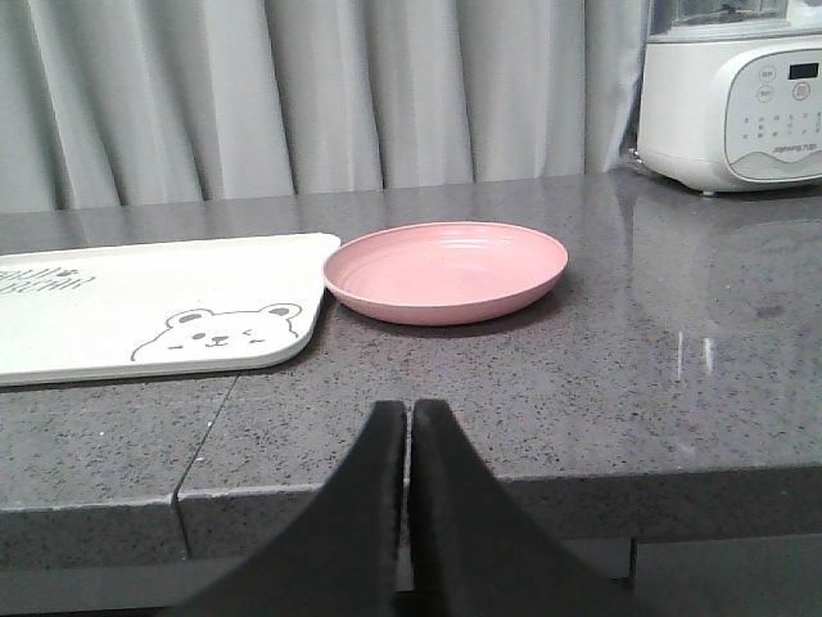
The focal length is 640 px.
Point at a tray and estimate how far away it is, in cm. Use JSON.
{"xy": [203, 305], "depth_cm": 52.1}
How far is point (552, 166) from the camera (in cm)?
89.4
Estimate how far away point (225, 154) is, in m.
0.89
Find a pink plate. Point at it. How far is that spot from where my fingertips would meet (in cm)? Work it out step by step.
Where the fingertips would meet: pixel (410, 448), depth ≈ 12.0 cm
Pink plate: pixel (429, 273), depth ≈ 54.6 cm
Forward = object depth - fingertip depth = 54.6 - 12.0 = 42.6 cm
Right of the fingertips ≈ 1.7 cm
Down from the fingertips ≈ -4.4 cm
Straight-line distance = √(forward² + right² + down²) = √(42.6² + 1.7² + (-4.4)²) = 42.9 cm
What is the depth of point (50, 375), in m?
0.41
